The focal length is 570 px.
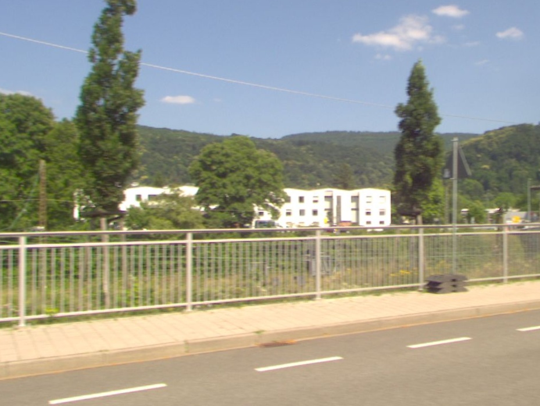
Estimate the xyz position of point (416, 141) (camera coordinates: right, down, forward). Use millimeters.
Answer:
(3580, -1431, 13666)

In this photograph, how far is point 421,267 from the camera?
1153 cm

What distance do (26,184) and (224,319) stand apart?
3223 inches

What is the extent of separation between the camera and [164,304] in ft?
34.7

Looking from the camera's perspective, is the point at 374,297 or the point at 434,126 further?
the point at 434,126

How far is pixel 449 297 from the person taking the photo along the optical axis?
1058 cm

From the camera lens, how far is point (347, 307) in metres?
9.60

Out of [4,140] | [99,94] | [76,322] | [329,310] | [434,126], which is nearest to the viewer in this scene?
[76,322]

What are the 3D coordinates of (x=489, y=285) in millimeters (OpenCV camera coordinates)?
(4937, 1783, 12407)

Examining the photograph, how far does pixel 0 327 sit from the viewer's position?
8.95 meters

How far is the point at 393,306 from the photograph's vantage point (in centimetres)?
960

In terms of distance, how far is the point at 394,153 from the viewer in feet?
46.0

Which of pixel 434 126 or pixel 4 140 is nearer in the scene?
pixel 434 126

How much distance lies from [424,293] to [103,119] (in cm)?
680

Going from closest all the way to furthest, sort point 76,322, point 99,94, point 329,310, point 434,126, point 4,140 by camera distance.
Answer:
point 76,322 → point 329,310 → point 99,94 → point 434,126 → point 4,140

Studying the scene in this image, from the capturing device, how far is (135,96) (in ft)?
35.2

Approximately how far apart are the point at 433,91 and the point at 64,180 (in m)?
75.1

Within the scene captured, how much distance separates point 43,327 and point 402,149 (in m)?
8.89

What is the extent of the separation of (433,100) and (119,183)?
24.6ft

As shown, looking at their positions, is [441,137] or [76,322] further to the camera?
[441,137]

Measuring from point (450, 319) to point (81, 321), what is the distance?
19.1ft

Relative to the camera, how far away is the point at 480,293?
11041 millimetres

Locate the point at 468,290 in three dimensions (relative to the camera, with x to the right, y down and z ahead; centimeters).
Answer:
(403, 171, 1119)
